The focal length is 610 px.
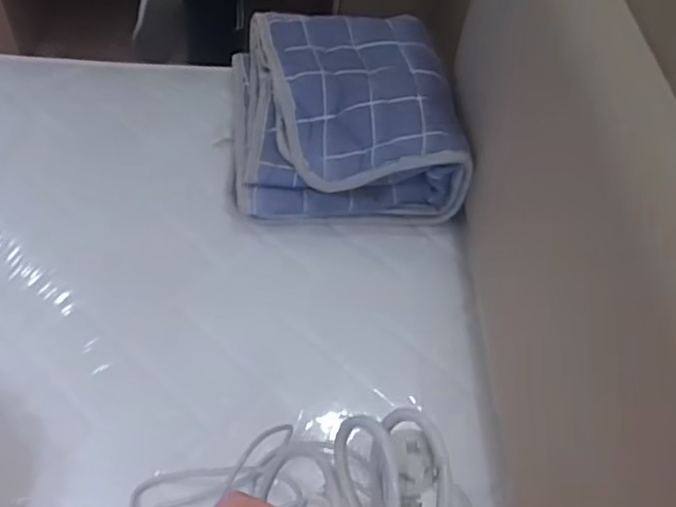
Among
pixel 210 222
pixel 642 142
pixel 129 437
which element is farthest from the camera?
pixel 210 222

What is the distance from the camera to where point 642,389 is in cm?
55.3

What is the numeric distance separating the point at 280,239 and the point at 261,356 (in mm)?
217

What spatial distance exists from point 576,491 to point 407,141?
23.49 inches

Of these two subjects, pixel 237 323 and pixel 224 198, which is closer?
pixel 237 323

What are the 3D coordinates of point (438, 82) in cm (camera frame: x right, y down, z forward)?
(18.1, -31.0, 112.6)

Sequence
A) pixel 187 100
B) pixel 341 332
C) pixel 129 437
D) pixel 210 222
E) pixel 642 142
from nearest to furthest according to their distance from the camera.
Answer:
1. pixel 642 142
2. pixel 129 437
3. pixel 341 332
4. pixel 210 222
5. pixel 187 100

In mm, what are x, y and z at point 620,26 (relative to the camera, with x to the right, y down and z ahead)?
(306, -247, 682)

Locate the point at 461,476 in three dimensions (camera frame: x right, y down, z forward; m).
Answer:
(0.173, 0.313, 0.859)

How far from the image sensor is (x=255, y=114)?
1136 millimetres

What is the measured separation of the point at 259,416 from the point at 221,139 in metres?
0.546

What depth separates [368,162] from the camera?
1015 mm

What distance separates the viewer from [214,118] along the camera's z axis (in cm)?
120.8

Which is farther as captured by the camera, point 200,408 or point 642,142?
point 200,408

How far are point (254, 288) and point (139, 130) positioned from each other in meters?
0.460

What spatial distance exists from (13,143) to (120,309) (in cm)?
48.8

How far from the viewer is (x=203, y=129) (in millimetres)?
1189

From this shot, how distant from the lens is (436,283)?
3.411 feet

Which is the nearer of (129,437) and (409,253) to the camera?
(129,437)

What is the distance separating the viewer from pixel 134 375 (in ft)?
2.922

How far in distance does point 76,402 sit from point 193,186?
1.414 ft

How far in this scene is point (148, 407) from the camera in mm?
864

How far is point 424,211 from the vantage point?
3.654 ft
